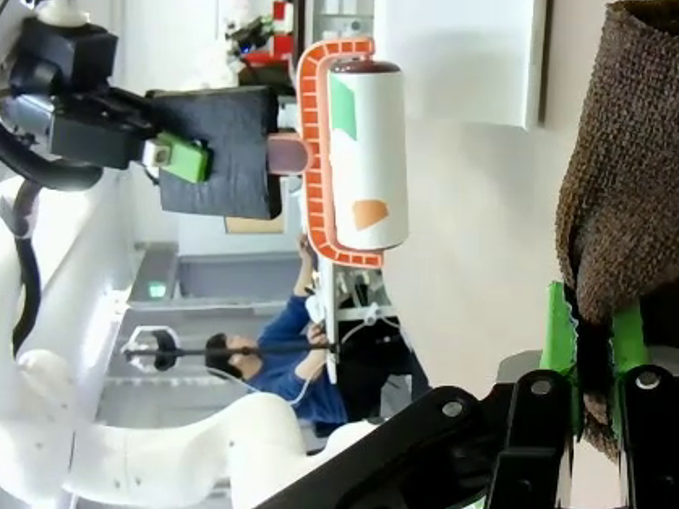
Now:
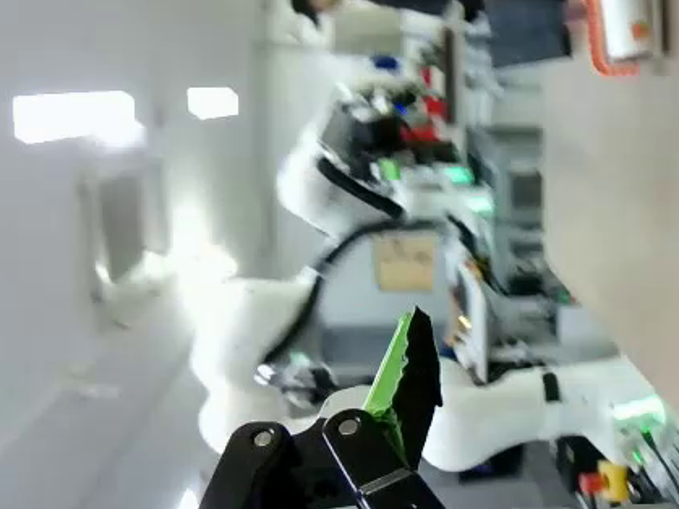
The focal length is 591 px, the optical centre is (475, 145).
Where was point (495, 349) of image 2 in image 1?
[343, 310]
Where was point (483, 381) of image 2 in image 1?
[334, 348]
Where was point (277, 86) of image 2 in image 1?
[135, 9]
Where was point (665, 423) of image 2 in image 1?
hidden
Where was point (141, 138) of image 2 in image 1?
out of view
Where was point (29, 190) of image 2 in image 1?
out of view
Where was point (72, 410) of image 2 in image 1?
out of view
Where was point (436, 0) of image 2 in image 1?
out of view
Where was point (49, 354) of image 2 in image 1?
out of view
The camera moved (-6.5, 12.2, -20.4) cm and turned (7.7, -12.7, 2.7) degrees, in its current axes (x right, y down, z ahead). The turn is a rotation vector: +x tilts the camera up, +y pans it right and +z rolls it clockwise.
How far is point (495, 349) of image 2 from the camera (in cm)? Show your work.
Same point in image 1: (343, 310)
Lens distortion: too large to triangulate
Depth ≈ 238.7 cm
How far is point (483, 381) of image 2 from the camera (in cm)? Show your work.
Same point in image 1: (334, 348)
Lens distortion: too large to triangulate
Depth ≈ 228.1 cm
